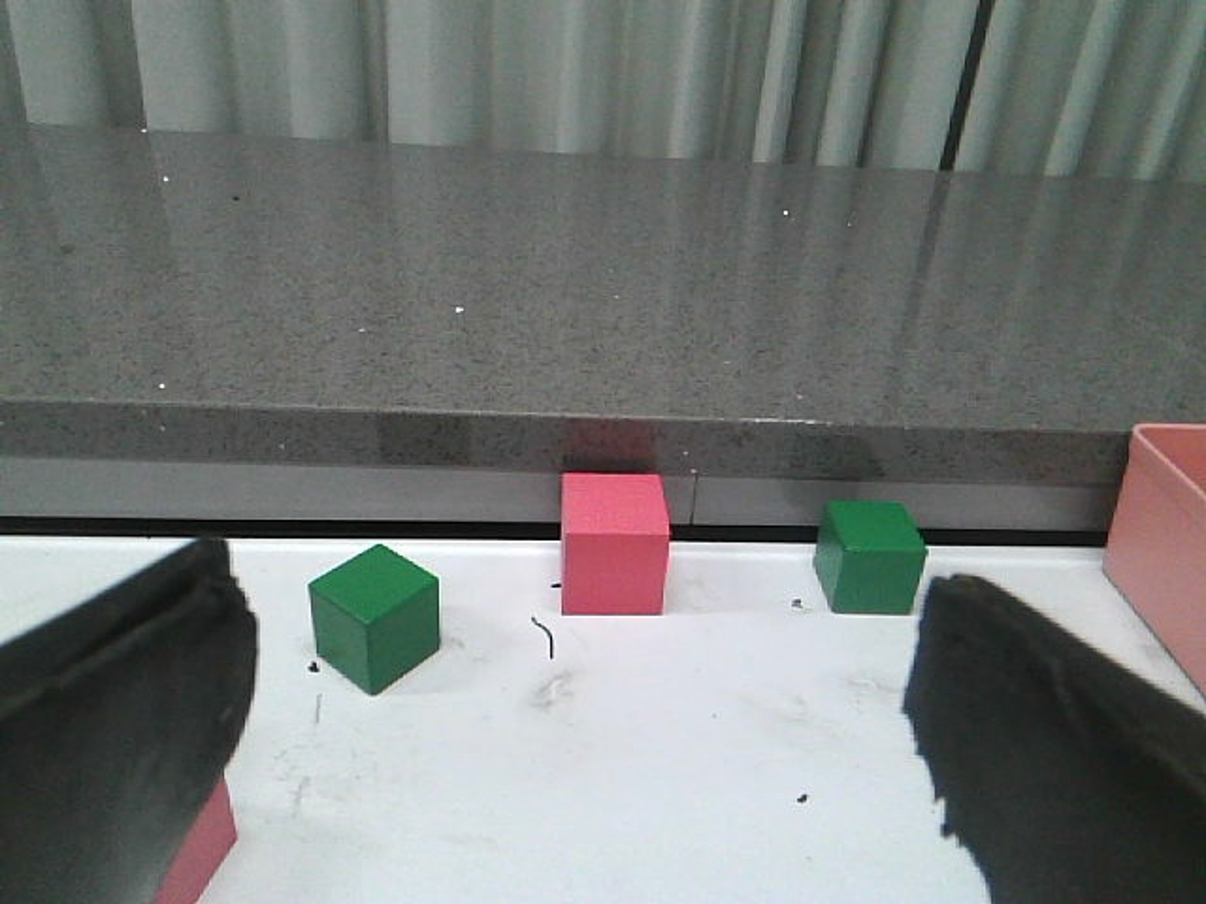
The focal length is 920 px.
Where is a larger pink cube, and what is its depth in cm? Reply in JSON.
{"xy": [613, 513], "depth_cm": 52.2}
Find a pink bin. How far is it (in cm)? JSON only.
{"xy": [1157, 532], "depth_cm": 53.5}
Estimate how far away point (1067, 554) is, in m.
0.610
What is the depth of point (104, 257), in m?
0.719
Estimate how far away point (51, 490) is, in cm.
56.4
